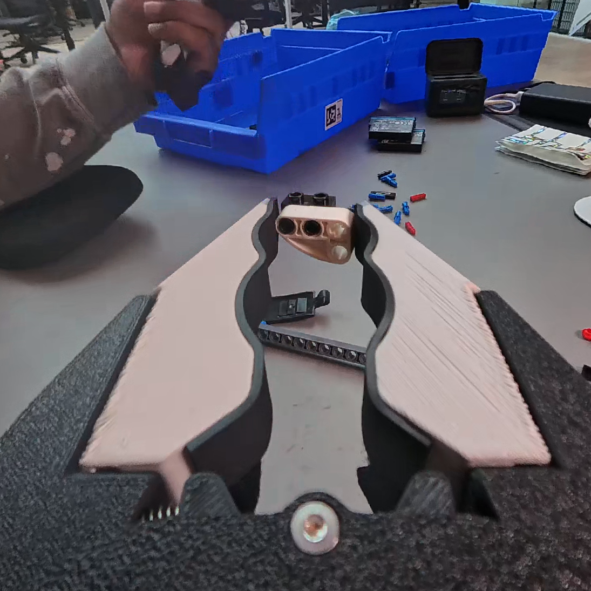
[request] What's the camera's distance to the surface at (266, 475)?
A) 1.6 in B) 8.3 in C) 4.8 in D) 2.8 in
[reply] B
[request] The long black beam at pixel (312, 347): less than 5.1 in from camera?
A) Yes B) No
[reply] B
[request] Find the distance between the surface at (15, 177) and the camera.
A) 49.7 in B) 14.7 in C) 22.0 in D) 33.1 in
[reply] B
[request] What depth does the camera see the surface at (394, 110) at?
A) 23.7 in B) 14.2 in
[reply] A
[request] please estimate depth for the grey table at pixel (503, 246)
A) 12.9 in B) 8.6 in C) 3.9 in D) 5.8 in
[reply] A
